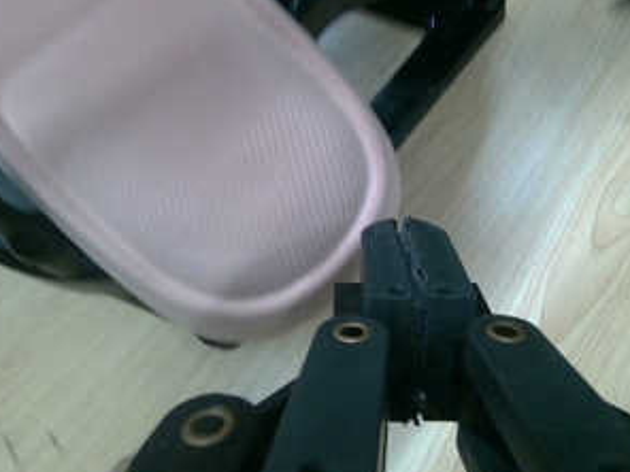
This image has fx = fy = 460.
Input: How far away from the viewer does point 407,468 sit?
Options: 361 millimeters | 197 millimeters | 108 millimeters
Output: 197 millimeters
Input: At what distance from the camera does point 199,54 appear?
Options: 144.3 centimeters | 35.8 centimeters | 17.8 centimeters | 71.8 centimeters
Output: 17.8 centimeters
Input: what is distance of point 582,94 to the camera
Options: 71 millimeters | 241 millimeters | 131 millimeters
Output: 241 millimeters
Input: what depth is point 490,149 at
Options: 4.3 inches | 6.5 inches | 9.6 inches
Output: 9.6 inches
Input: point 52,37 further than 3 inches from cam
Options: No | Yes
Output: Yes
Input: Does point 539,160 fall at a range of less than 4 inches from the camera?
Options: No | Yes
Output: No
